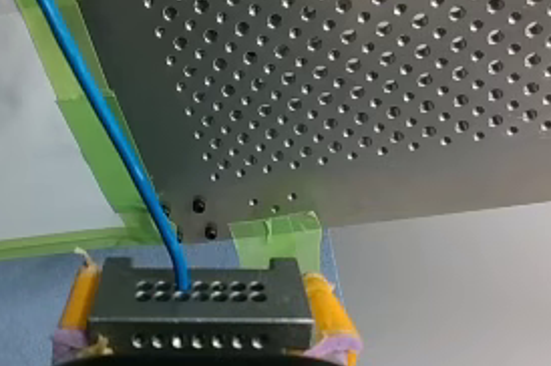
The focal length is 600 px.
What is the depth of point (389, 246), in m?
0.668
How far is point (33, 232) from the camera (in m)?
0.534
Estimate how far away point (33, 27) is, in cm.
38.9
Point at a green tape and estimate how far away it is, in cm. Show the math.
Location: (284, 236)
Opposite edges: (234, 241), (320, 241)
Size in the image = 320 - 234 = 86 px
Physical size ~ 7.0 cm
Depth = focal length * physical size / size in the image = 600 * 7.0 / 86 = 48.8 cm
